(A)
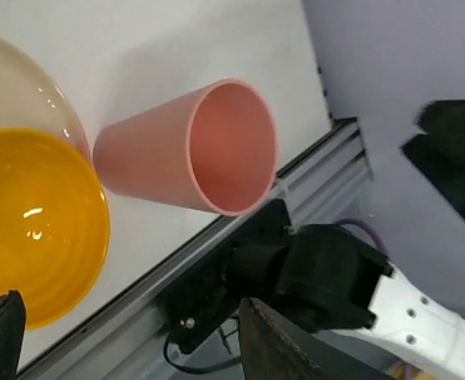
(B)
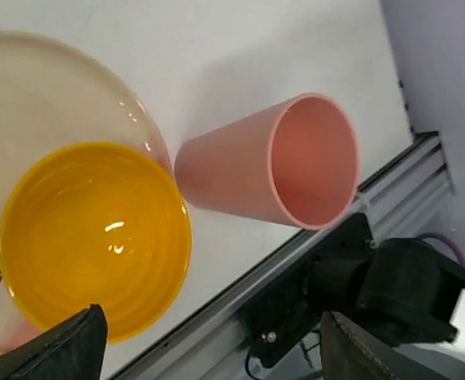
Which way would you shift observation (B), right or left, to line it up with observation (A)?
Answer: left
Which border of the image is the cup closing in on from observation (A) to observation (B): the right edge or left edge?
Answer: right edge
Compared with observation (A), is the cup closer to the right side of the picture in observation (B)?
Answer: yes
